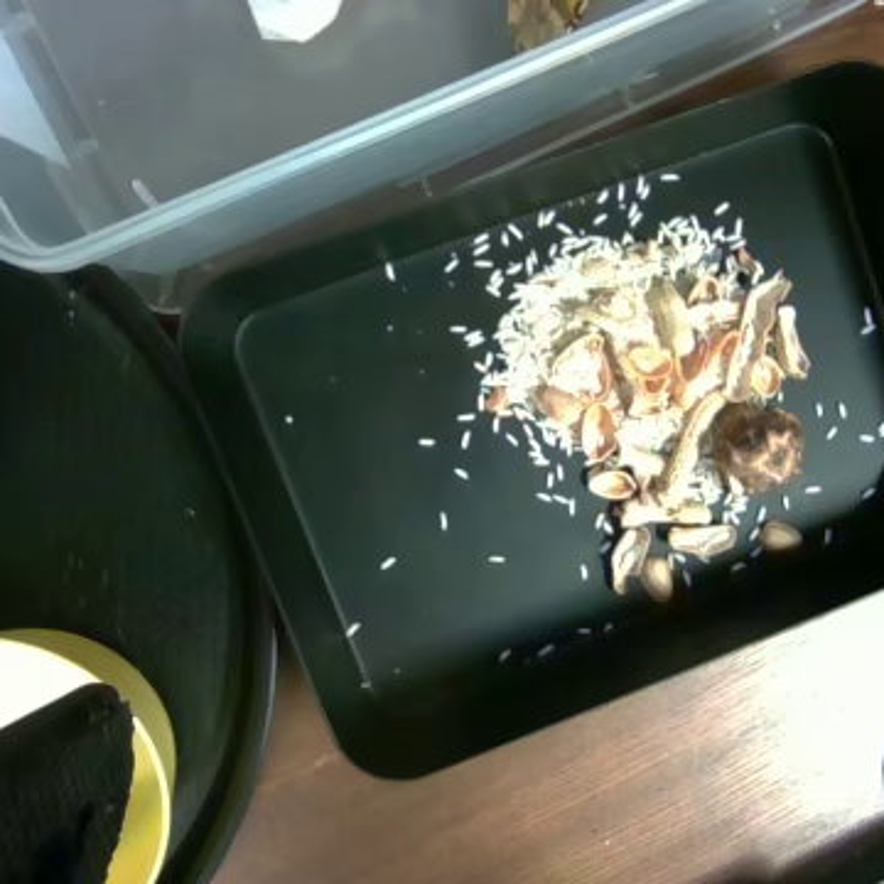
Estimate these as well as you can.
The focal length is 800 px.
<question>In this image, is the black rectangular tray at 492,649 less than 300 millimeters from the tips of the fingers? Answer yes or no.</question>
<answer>Yes</answer>
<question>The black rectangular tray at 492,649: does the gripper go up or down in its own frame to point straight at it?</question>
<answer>Down</answer>
